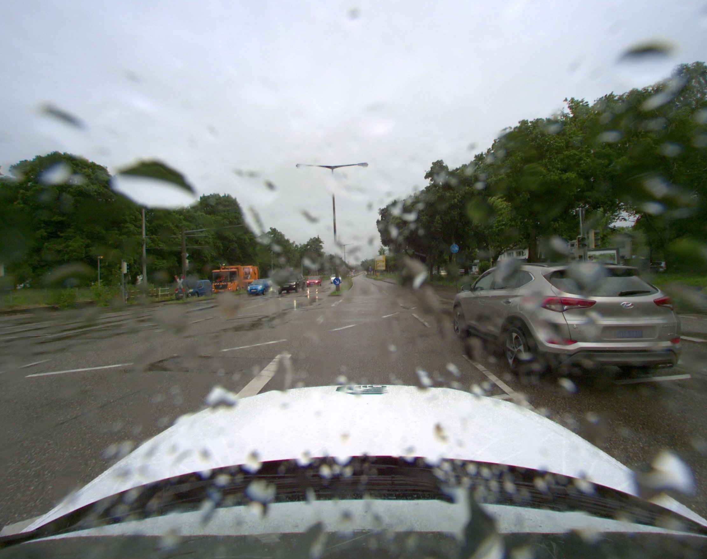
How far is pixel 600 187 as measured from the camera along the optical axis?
25261mm

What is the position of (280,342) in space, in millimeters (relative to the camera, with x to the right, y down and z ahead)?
(-1628, 1384, 7027)

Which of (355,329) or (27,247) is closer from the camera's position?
(355,329)

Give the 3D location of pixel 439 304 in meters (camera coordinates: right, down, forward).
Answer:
(4.10, 1.15, 14.60)

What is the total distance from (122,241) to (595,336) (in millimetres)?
45546

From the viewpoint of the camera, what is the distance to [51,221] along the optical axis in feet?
112

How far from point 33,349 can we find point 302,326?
633cm

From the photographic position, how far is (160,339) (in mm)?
7919

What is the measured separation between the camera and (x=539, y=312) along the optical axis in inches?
154

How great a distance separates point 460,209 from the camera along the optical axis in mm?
27578

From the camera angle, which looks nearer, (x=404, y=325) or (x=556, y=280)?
(x=556, y=280)

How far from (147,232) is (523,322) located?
5298 cm

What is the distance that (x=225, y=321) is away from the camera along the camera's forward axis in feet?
35.2

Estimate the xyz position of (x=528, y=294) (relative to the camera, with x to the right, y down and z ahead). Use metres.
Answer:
(2.40, 0.20, 4.21)

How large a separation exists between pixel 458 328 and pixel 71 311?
24143 mm

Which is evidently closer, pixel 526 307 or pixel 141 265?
pixel 526 307

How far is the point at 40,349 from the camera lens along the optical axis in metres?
7.59

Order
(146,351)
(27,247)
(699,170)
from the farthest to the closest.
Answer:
(27,247) → (699,170) → (146,351)

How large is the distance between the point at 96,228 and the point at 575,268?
150ft

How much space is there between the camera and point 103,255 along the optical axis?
36373mm

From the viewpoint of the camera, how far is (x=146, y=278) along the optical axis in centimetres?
4099

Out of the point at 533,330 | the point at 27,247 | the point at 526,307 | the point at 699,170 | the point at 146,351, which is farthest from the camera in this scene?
the point at 27,247

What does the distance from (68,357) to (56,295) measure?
3484 cm
